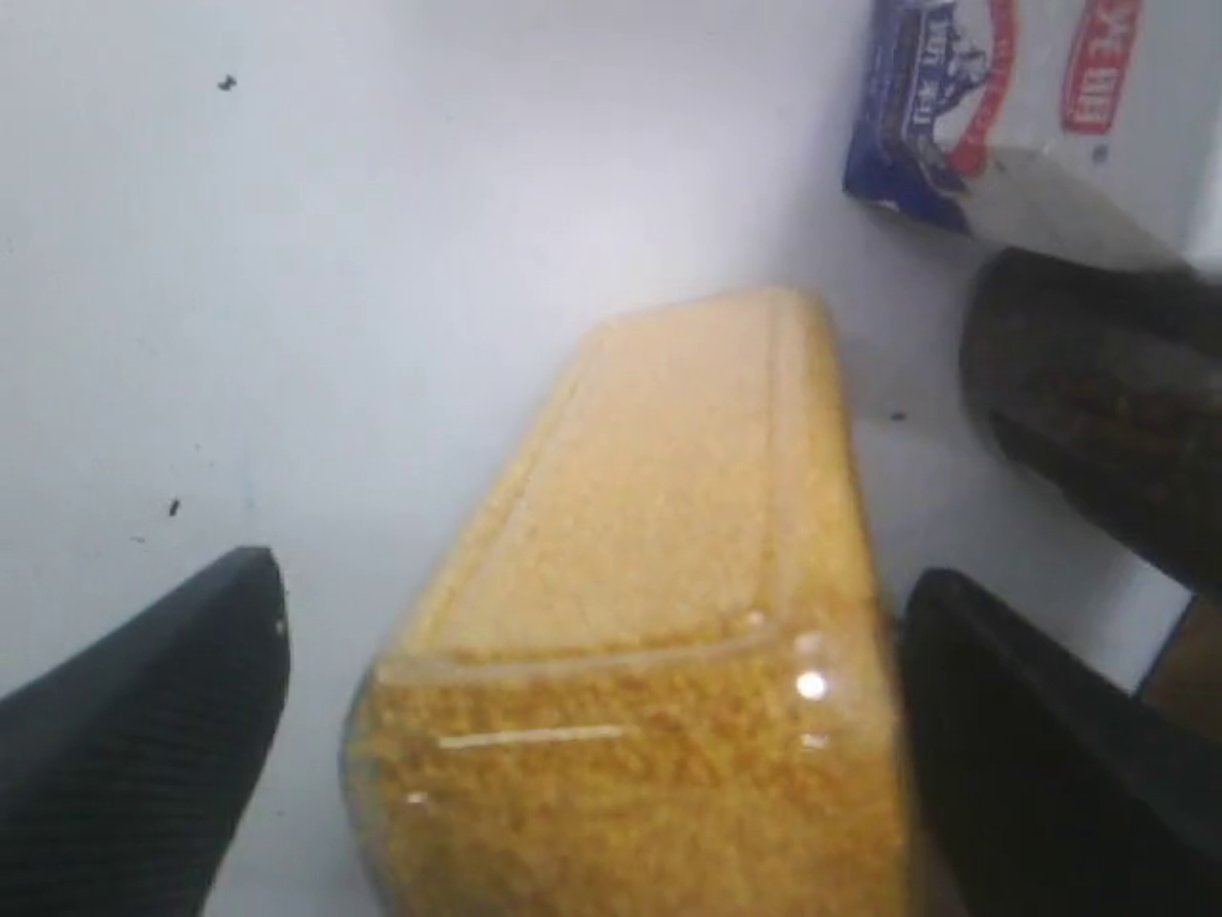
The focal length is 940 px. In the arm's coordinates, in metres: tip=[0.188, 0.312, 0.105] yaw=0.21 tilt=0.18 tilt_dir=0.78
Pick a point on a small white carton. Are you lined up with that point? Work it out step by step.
Small white carton: at (993, 96)
Going straight down, the gripper lands at: (532, 438)
Offset right in the image ≈ 0.065 m
Offset up in the image ≈ 0.073 m
Image right, in the arm's axes = (cos(yaw), sin(yaw)) = (cos(0.21), sin(0.21)) = (0.978, 0.208)
Image up, in the arm's axes = (-sin(yaw), cos(yaw)) = (-0.208, 0.978)
Move = offset right * image right + offset up * image up = 0.065 * (0.978, 0.208) + 0.073 * (-0.208, 0.978) = (0.048, 0.085) m
Target = tip + move = (0.188, 0.312) + (0.048, 0.085) = (0.236, 0.397) m
Distance to move = sqrt(0.048^2 + 0.085^2) = 0.098 m
Lined up (within 0.02 m)? 0.098 >= 0.02, so no
